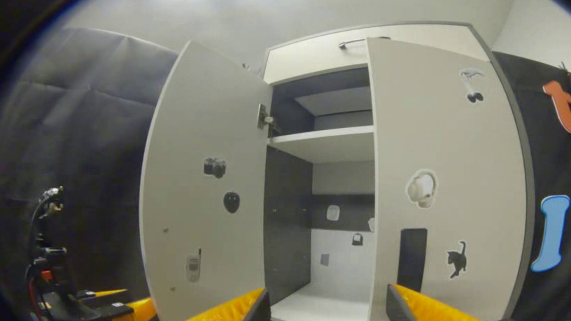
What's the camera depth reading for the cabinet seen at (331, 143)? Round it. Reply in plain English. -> The camera's distance to the cabinet seen at (331, 143) comes out to 48 centimetres.
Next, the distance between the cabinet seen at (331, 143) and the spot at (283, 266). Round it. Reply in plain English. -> The vector from the cabinet seen at (331, 143) to the spot at (283, 266) has a length of 37 centimetres.
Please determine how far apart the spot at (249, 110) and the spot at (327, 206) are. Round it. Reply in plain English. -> Measured in 3D, the distance from the spot at (249, 110) to the spot at (327, 206) is 44 centimetres.
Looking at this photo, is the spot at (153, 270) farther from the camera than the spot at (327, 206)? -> No.
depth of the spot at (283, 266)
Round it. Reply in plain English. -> From the viewpoint of this photo, the spot at (283, 266) is 52 centimetres away.
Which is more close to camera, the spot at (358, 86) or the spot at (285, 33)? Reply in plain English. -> Measured from the camera, the closer of the spot at (358, 86) and the spot at (285, 33) is the spot at (358, 86).
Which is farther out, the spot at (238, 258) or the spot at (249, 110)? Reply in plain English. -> Between the spot at (238, 258) and the spot at (249, 110), the object deeper in the scene is the spot at (249, 110).
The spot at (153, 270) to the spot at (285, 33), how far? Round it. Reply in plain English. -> The real-world distance between the spot at (153, 270) and the spot at (285, 33) is approximately 174 centimetres.
